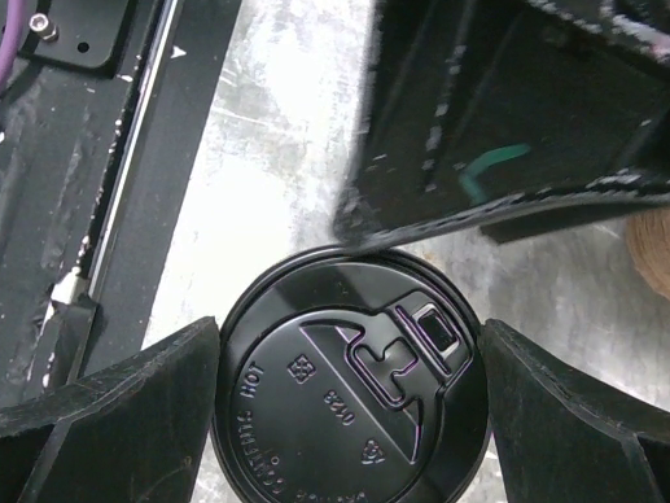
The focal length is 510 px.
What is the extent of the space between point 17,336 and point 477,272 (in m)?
0.239

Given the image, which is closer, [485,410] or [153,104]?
[485,410]

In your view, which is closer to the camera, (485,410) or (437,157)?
(485,410)

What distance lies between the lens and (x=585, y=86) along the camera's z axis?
9.3cm

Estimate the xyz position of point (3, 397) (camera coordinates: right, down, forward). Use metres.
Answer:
(-0.166, 0.073, 0.262)

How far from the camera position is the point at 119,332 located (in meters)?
0.270

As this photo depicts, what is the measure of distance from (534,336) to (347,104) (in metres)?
0.160

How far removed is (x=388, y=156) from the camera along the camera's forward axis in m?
0.130

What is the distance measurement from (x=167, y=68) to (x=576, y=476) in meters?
0.294

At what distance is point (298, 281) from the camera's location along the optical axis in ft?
0.474

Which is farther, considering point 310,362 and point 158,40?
point 158,40

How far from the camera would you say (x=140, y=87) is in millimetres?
288

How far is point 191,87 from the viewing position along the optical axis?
0.944ft

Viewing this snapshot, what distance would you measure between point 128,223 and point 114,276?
1.14 inches

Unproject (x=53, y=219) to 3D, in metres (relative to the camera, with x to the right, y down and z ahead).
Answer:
(-0.146, -0.016, 0.274)

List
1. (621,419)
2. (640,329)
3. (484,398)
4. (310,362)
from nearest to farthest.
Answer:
(621,419)
(484,398)
(310,362)
(640,329)

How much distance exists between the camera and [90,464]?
6.2cm

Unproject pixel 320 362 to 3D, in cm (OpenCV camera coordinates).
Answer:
(-0.4, 3.1, 14.2)

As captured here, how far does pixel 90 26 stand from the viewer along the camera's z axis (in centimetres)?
28.2

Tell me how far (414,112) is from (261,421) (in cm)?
9.2

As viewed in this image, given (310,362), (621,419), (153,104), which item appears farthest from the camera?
(153,104)

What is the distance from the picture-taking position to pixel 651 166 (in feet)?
0.261

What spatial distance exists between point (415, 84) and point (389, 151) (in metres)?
0.017
